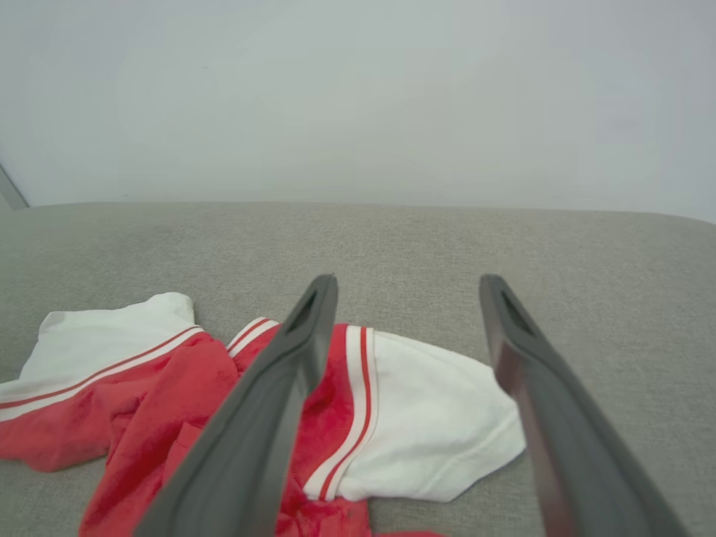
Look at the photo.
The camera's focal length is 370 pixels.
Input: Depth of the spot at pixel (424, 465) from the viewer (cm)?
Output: It's about 20.2 cm away.
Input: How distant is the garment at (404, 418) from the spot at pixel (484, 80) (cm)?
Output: Around 49.7 cm.
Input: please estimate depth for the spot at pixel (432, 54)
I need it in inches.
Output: Estimated at 20.0 in.
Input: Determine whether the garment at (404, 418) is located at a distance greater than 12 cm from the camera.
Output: yes
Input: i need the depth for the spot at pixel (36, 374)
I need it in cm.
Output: 30.0 cm or so.
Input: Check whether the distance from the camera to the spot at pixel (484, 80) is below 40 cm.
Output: no
